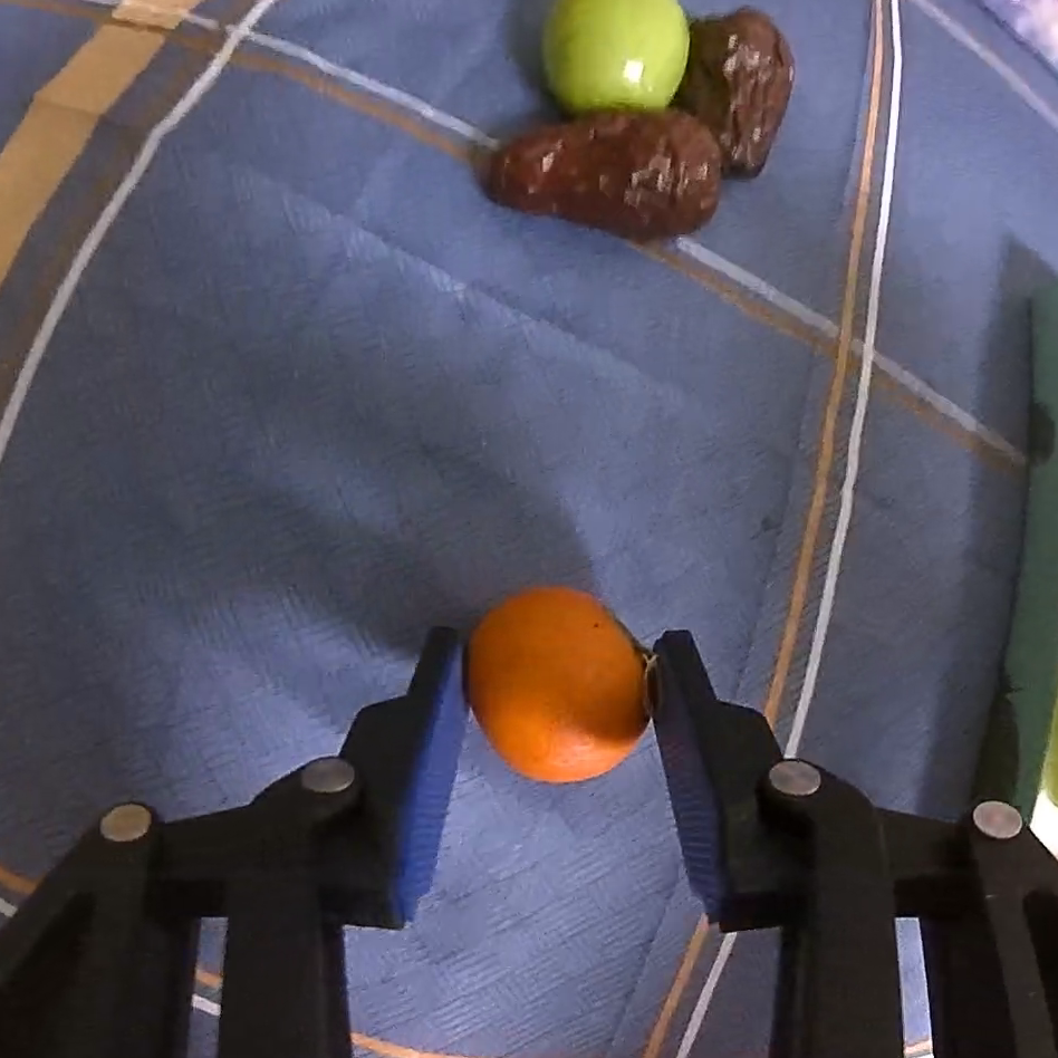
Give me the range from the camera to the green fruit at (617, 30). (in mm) Roughly 146 millimetres from the viewpoint.
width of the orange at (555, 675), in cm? Something like 2.9 centimetres.
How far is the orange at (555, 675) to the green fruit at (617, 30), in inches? I'd say 5.9 inches.
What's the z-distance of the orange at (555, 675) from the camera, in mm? I'd say 106 millimetres.
